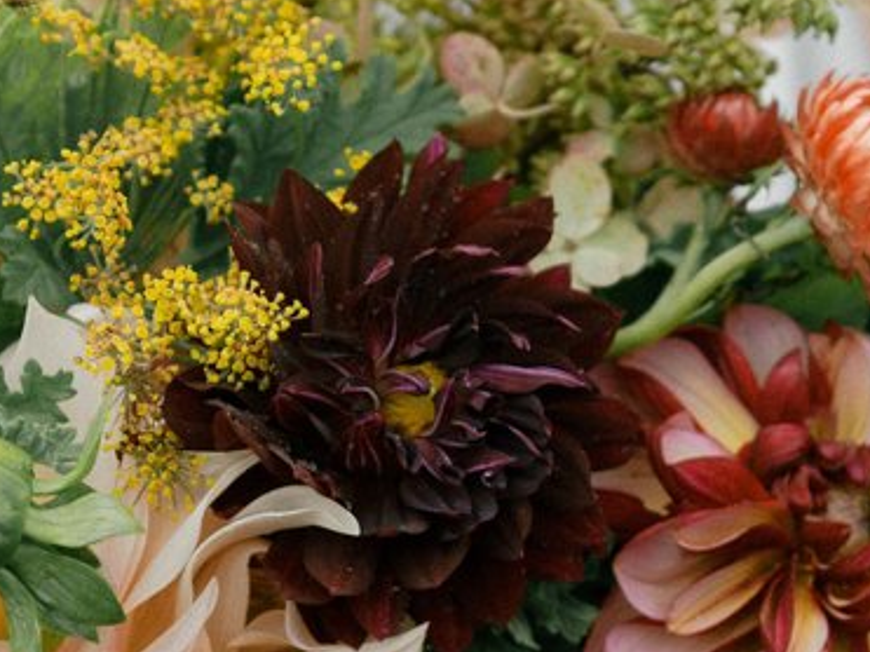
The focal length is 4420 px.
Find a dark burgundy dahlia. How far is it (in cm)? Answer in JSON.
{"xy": [420, 397], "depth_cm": 74.3}
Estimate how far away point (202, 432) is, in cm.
74.7
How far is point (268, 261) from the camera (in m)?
0.748
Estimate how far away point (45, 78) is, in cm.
78.6
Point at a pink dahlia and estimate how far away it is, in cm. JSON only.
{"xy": [800, 566], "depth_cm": 77.1}
